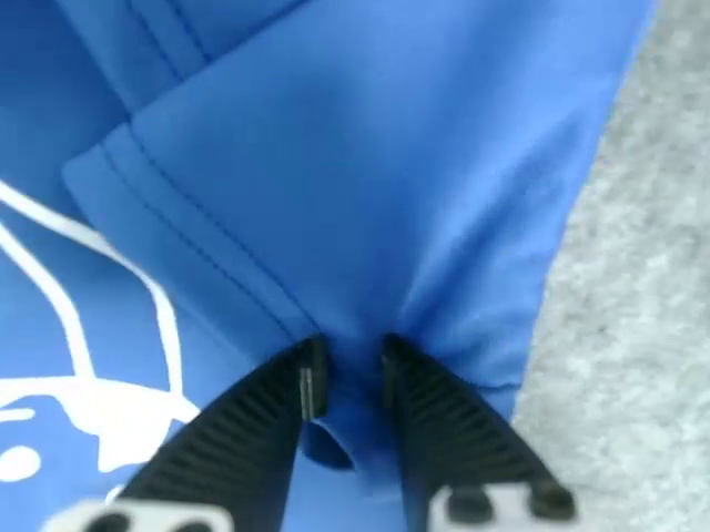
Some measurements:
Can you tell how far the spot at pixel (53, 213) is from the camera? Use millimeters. ~124 mm
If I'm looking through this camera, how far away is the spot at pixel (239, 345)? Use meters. ~0.137 m
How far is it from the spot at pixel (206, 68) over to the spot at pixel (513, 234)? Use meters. ~0.081 m
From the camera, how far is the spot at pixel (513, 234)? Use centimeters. ~12.4 cm
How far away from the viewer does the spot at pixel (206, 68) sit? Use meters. ~0.112 m
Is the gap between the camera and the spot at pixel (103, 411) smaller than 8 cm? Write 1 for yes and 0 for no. 0
